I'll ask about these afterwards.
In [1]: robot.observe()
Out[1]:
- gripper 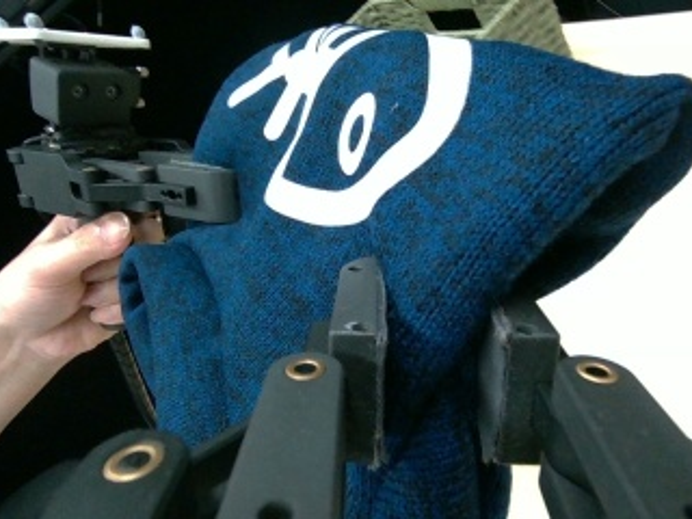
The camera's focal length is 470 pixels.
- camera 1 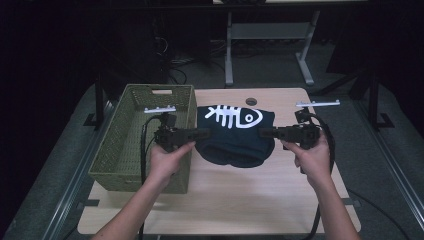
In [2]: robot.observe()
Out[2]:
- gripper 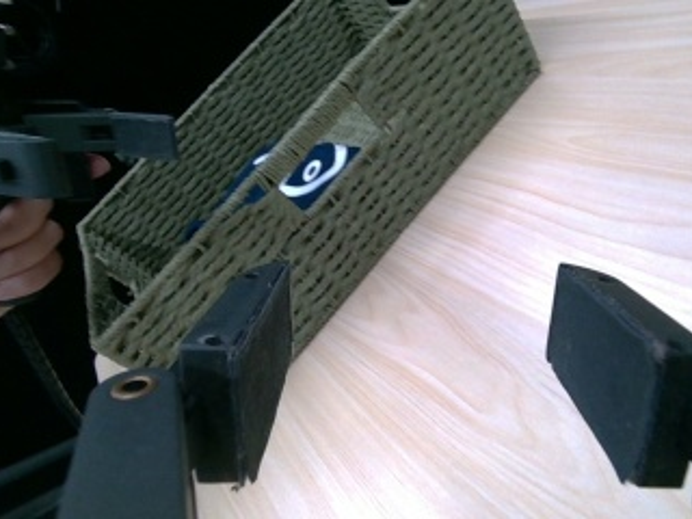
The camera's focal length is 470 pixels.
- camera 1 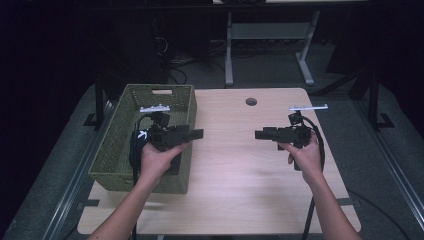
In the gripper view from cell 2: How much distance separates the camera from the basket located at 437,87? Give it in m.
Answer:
0.344
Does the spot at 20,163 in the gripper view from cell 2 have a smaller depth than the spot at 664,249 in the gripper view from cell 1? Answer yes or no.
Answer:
yes
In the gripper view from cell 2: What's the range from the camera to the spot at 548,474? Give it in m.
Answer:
0.211
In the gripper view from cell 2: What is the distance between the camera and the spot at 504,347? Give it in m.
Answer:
0.262
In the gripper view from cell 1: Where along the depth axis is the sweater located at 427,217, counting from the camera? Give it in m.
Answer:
0.091
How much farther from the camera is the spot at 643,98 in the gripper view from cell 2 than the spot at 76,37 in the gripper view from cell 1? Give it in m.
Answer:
0.052
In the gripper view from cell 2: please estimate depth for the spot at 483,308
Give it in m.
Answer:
0.286
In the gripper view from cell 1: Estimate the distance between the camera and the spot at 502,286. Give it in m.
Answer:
0.081
